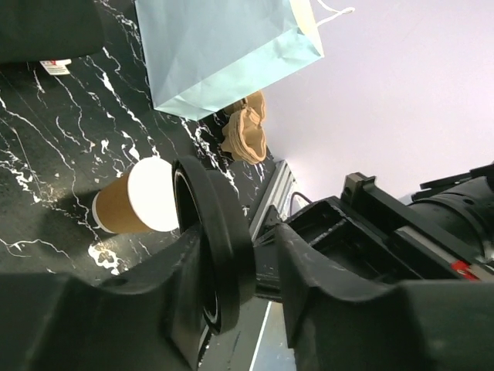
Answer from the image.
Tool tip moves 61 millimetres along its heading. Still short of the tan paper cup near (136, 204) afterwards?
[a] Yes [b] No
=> [a]
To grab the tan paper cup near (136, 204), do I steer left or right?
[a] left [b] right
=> [a]
